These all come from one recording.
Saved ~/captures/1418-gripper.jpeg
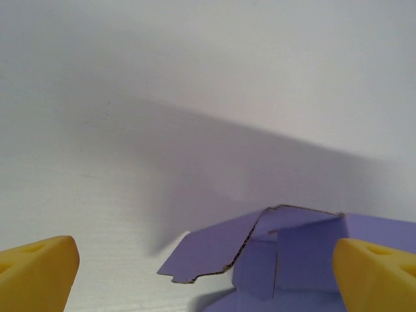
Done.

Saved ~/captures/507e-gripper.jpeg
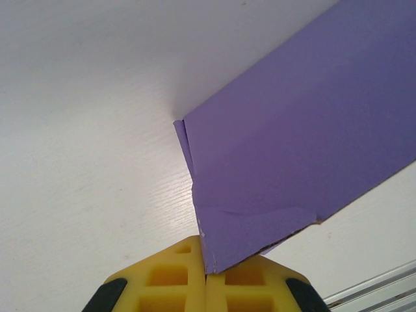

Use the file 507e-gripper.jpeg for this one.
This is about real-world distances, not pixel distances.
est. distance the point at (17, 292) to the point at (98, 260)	7cm
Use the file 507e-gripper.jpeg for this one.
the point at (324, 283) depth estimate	27cm
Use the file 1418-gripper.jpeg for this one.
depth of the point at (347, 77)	32cm
